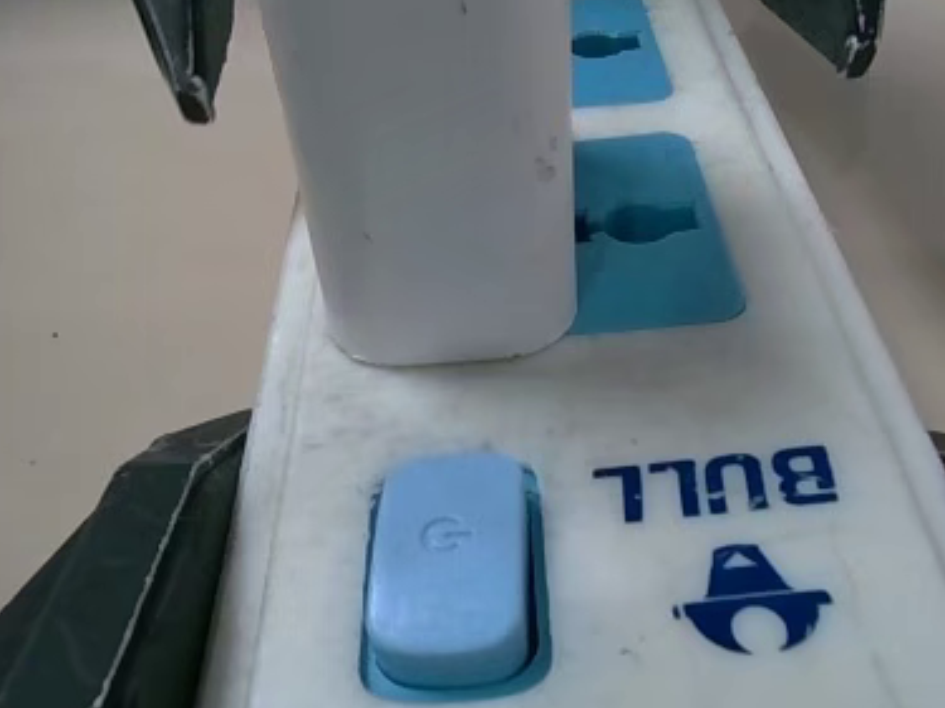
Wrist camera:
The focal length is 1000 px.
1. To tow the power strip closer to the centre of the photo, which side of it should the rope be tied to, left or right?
Left
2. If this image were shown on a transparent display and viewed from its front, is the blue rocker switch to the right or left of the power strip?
Left
